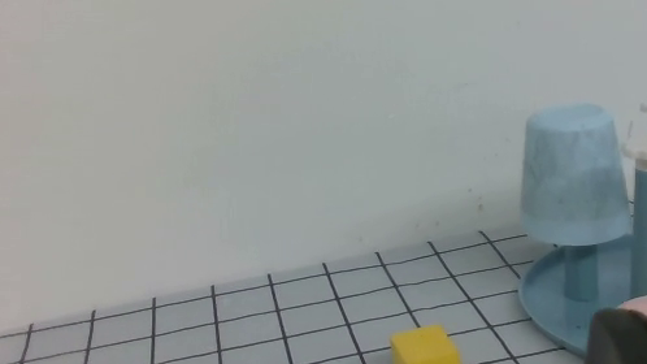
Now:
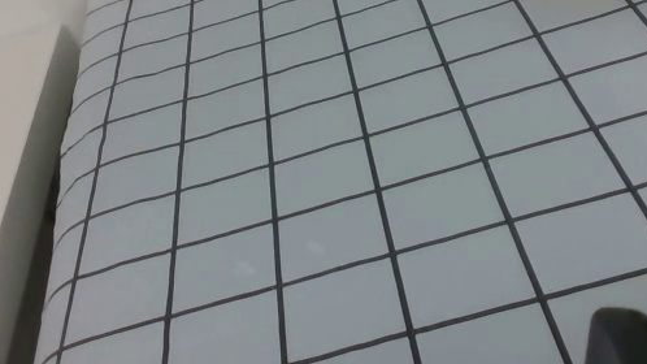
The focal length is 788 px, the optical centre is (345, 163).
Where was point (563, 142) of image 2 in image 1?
out of view
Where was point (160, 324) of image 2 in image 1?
out of view
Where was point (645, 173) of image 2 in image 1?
out of view
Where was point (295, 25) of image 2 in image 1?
out of view
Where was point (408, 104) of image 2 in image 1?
out of view
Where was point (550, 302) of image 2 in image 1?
out of view
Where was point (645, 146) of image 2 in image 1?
out of view
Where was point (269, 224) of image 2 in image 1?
out of view
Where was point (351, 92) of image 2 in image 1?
out of view
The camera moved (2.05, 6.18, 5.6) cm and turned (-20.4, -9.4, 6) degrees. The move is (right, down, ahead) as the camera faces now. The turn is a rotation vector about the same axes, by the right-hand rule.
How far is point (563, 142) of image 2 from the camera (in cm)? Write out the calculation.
Same point in image 1: out of view, so can't triangulate
Estimated depth ≈ 33.1 cm
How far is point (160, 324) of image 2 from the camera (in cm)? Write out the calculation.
Same point in image 1: out of view, so can't triangulate
Estimated depth ≈ 31.2 cm
